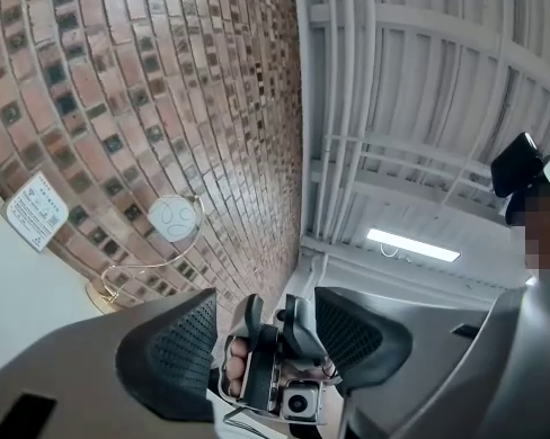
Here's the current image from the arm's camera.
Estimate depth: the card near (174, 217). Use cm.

39.6

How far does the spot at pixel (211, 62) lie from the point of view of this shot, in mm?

438

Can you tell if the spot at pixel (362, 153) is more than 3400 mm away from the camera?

no

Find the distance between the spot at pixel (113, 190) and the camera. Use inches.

13.6

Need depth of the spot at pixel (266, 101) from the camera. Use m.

0.811

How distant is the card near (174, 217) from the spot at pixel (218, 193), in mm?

364

